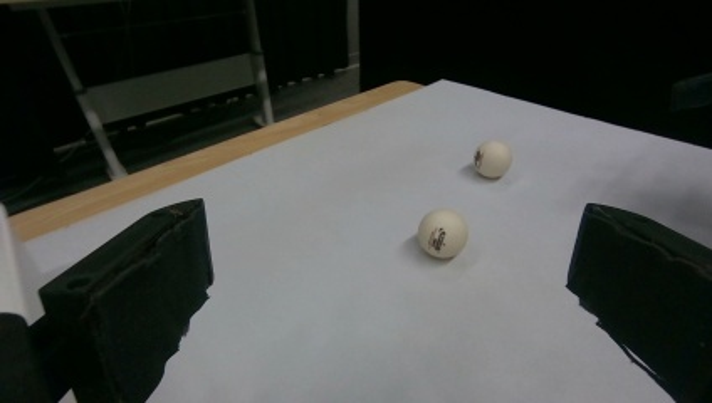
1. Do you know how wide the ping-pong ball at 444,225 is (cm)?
4 cm
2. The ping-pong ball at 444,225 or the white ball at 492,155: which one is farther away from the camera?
the white ball
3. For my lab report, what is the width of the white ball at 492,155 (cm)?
4 cm
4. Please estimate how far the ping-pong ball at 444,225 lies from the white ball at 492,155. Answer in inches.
5 in
